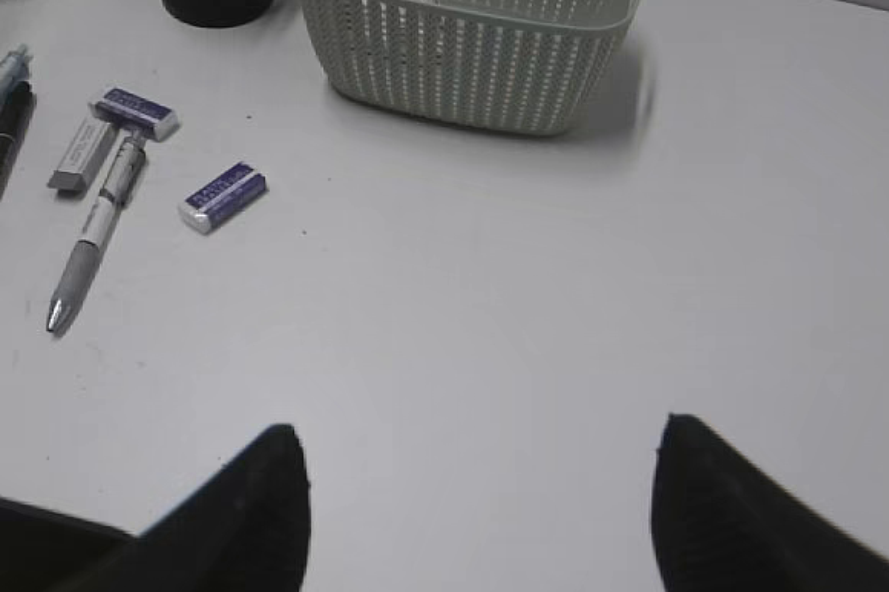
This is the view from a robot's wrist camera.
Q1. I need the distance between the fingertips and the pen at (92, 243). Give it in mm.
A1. 361

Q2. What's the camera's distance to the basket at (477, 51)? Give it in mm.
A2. 437

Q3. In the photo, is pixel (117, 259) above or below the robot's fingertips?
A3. above

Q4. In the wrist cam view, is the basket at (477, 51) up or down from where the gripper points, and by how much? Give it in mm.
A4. up 34

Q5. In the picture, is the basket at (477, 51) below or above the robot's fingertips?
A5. above

